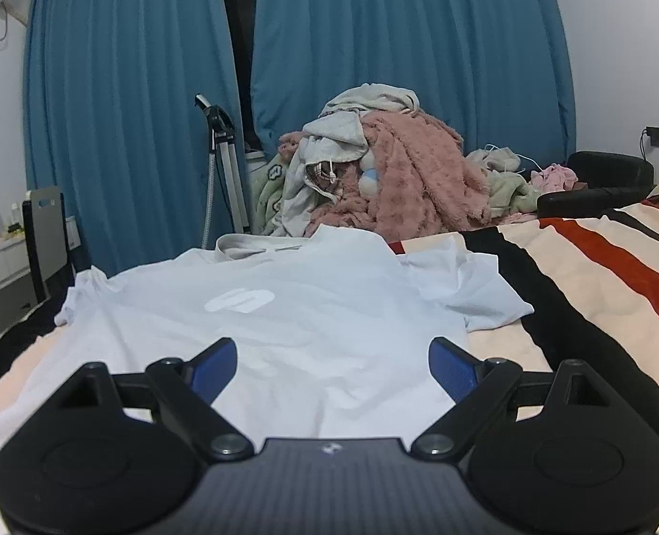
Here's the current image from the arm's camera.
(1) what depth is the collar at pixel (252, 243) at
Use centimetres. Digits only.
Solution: 61.0
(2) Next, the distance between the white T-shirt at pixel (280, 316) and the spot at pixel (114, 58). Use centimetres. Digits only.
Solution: 173.1
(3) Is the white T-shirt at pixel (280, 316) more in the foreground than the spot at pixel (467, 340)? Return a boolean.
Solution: False
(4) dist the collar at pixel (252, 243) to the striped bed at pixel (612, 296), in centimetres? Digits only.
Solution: 58.2
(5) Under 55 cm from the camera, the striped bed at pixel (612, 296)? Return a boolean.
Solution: True
